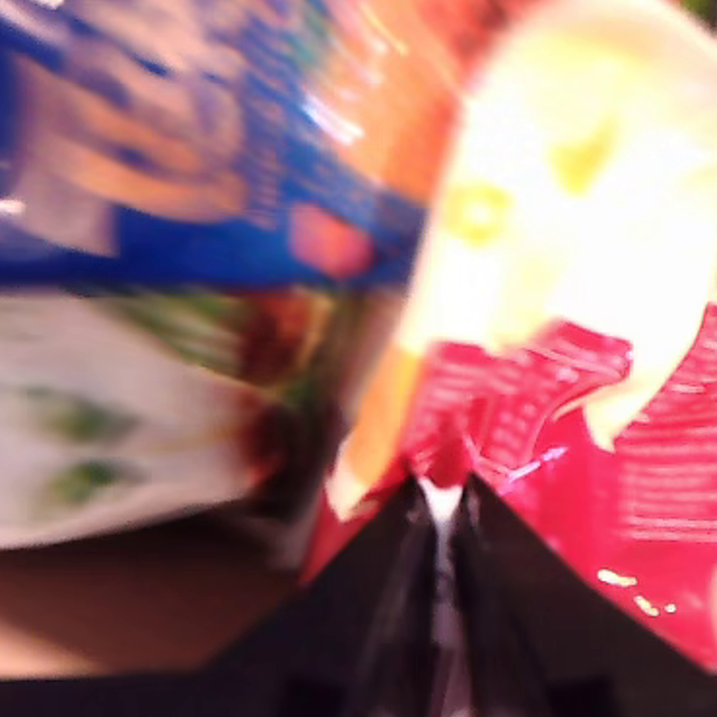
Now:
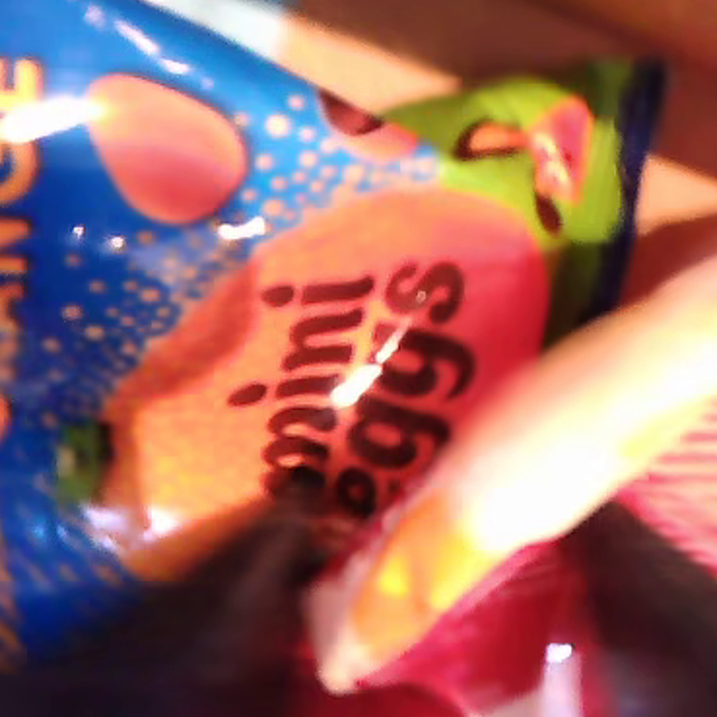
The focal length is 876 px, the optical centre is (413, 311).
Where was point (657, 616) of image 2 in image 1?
on the gripper
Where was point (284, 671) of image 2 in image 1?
on the gripper
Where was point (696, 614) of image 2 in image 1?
on the gripper
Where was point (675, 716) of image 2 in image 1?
on the gripper
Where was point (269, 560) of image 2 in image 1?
on the gripper
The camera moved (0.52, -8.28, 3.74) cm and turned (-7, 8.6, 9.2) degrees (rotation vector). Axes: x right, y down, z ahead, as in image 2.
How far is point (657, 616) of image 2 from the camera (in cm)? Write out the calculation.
Match in image 1: it moves with the camera, so can't triangulate
Depth ~ 9.6 cm
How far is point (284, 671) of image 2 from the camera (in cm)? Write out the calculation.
Match in image 1: it moves with the camera, so can't triangulate
Depth ~ 11.2 cm
